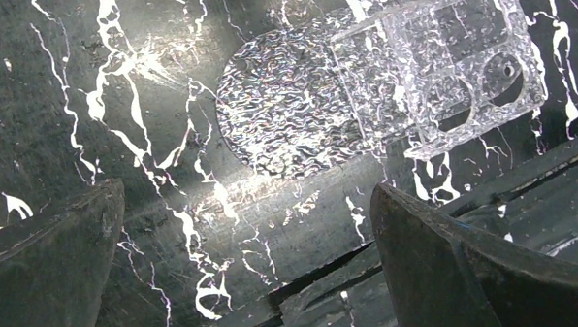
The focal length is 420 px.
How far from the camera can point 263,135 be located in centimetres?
32.6

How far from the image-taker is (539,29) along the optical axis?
1.320 feet

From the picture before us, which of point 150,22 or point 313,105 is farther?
point 313,105

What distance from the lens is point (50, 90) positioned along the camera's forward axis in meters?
0.276

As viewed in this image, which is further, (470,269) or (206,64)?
(206,64)

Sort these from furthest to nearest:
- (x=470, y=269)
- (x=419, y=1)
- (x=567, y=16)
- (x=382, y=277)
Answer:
1. (x=567, y=16)
2. (x=382, y=277)
3. (x=419, y=1)
4. (x=470, y=269)

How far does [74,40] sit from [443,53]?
29.8 centimetres

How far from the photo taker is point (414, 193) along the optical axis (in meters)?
0.373

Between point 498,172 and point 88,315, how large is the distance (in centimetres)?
37.8

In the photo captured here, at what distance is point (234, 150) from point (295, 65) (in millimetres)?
83

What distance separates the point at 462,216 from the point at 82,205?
0.359 meters

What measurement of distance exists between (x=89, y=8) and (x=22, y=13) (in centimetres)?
4.4

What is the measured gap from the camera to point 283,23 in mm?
324

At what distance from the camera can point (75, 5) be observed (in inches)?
10.86

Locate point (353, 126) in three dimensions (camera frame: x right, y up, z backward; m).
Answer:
(0.052, 0.031, -0.350)

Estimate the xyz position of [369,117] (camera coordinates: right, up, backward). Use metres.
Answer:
(0.066, 0.038, -0.353)

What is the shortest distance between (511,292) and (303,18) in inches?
11.42

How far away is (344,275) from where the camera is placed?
1.185 feet

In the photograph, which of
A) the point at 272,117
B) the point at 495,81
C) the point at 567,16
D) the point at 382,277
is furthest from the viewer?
the point at 567,16

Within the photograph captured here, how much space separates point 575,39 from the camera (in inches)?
16.38

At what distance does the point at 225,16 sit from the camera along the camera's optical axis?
1.016 ft

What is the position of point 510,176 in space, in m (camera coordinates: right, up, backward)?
(0.204, -0.011, -0.407)

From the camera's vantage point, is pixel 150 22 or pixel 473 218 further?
pixel 473 218
